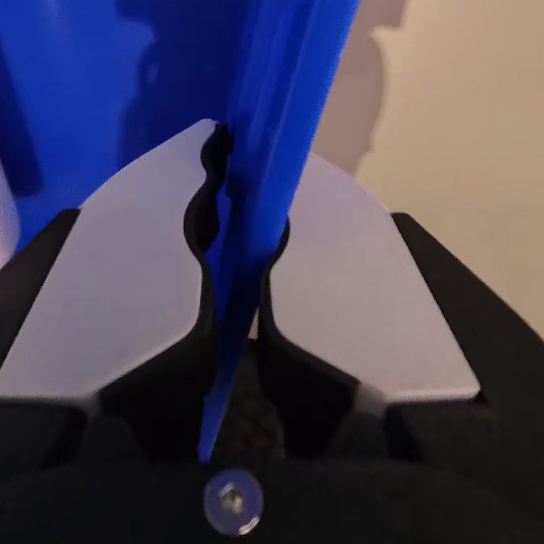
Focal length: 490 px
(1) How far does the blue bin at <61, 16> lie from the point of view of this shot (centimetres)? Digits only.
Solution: 14.8
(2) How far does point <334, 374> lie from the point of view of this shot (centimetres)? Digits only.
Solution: 7.2
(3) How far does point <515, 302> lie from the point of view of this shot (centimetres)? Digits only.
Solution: 24.2
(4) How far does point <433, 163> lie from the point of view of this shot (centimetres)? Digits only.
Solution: 19.1
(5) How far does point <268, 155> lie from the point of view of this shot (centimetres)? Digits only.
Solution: 8.9
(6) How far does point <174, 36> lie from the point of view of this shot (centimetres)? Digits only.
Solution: 15.1
